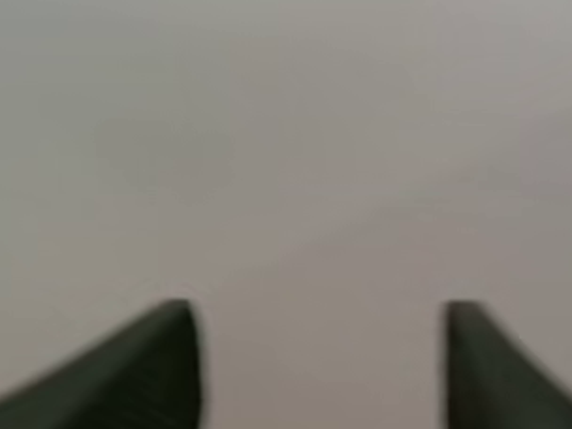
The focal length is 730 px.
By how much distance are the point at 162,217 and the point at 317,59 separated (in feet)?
0.542

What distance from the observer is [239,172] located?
504 mm

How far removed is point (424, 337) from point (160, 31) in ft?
0.916

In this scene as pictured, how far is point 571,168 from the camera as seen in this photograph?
446mm

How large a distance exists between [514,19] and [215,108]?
20.0 centimetres

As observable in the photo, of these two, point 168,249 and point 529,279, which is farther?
point 168,249

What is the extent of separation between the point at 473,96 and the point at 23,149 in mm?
311

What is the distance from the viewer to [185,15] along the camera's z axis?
0.459 meters

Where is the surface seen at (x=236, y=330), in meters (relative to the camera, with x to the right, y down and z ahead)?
(-0.035, 0.085, 0.567)

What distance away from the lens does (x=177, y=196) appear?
52.5cm

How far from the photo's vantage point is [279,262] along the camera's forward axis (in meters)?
0.531

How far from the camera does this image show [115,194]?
536 millimetres

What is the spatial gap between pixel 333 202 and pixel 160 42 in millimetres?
153

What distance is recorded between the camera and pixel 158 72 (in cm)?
48.2

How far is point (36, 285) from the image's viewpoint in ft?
1.936

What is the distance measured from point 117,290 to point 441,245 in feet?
0.802

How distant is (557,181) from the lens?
453 millimetres

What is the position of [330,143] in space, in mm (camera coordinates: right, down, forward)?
(29, -47, 478)

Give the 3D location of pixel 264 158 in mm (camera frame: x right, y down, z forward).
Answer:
(-13, -38, 495)
